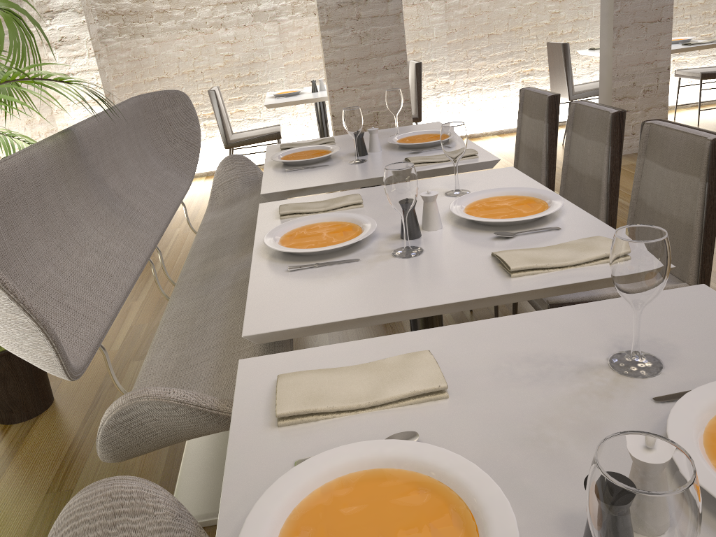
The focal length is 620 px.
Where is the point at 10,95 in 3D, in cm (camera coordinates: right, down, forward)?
(-131, -55, 234)

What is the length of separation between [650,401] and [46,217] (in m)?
1.68

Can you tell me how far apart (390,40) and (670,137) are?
120 inches

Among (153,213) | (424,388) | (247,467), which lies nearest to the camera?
(247,467)

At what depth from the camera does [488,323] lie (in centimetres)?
120

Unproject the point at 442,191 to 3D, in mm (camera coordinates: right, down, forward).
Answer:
(285, -170, 2076)

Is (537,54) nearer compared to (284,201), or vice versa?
(284,201)

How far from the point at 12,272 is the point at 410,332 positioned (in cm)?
106

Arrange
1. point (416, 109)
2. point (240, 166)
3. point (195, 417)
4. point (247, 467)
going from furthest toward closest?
point (416, 109), point (240, 166), point (195, 417), point (247, 467)

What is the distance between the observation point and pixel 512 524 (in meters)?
0.69

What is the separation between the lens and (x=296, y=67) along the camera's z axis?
6.07 metres

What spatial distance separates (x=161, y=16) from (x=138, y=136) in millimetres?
3249

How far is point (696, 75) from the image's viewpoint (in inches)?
226

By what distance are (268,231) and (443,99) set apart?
4.80m

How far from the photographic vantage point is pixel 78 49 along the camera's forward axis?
4.43 meters

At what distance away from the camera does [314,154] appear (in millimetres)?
2823

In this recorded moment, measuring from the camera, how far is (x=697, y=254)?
1.85 metres

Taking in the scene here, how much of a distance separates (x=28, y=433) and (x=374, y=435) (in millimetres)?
1993

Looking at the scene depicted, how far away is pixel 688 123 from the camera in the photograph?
19.6 feet

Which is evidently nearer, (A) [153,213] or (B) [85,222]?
(B) [85,222]

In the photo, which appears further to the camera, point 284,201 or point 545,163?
point 545,163

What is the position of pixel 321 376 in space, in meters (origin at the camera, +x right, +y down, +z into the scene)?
(-0.06, 0.23, 1.06)

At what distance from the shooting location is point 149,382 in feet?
5.81
